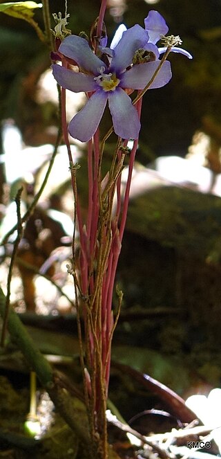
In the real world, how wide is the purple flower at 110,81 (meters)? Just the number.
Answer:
0.028
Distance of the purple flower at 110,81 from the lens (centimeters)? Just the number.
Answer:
17.9
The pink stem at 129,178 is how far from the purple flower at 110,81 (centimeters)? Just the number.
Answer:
3.2
